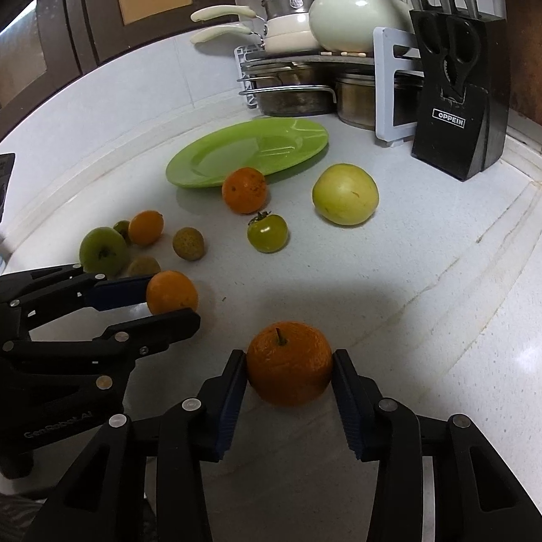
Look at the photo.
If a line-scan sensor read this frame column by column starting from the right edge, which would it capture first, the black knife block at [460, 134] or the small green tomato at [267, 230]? the black knife block
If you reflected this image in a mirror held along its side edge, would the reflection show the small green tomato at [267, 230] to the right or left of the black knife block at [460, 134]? right
